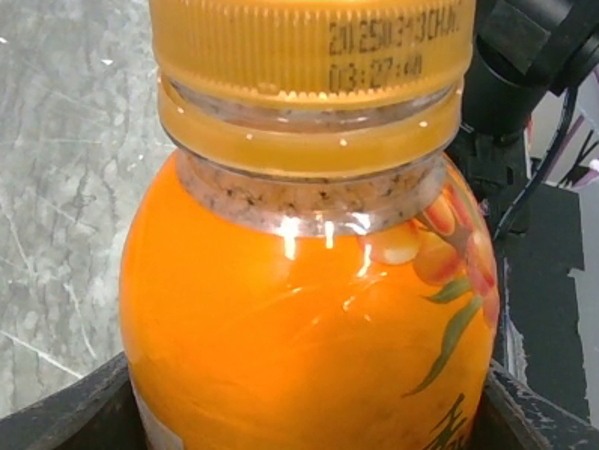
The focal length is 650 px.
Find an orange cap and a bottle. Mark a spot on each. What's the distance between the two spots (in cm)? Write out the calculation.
Orange cap: pixel (310, 2), depth ≈ 6.4 cm
Bottle: pixel (310, 295), depth ≈ 8.1 cm
Difference across the image ≈ 2.9 cm
Depth difference = 8.1 - 6.4 = 1.7 cm
Distance = sqrt(difference across the image^2 + depth difference^2) = sqrt(2.9^2 + 1.7^2) = 3.4 cm
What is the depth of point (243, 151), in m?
0.074
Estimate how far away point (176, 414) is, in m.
0.094
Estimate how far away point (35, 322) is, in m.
0.340
